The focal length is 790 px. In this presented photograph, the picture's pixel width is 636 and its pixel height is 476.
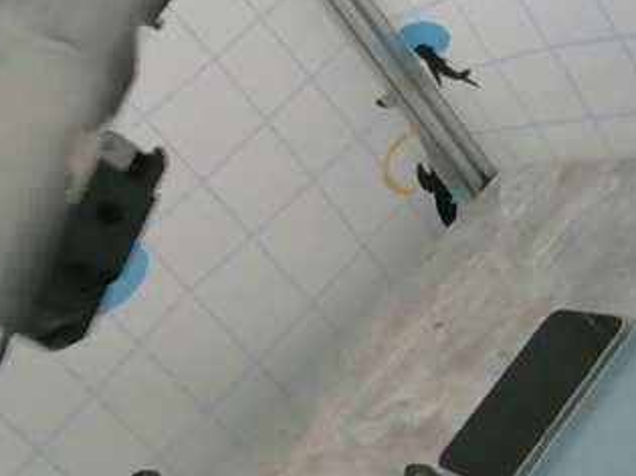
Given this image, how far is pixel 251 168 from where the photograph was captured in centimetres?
80.6

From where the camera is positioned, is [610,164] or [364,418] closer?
[364,418]

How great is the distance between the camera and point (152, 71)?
756 millimetres

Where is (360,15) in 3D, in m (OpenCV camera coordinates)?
(0.043, -0.233, 0.825)

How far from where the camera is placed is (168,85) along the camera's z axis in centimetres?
76.5

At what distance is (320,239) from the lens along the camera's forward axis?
0.843 meters

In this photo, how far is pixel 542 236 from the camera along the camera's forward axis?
0.698 m

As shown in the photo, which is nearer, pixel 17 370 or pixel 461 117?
pixel 17 370

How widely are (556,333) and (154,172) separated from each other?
416 mm

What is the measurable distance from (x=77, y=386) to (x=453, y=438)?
37.1 centimetres

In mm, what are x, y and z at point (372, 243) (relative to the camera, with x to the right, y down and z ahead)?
(58, 5, 871)

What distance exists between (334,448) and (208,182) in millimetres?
293

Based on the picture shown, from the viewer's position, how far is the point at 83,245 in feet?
0.628

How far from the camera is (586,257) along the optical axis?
631 mm

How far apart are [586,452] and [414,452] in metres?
0.138

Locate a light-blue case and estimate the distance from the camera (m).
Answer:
(632, 428), 0.463 m

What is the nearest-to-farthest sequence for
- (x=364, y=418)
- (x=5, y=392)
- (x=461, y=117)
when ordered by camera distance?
(x=364, y=418)
(x=5, y=392)
(x=461, y=117)

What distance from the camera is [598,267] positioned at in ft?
2.006
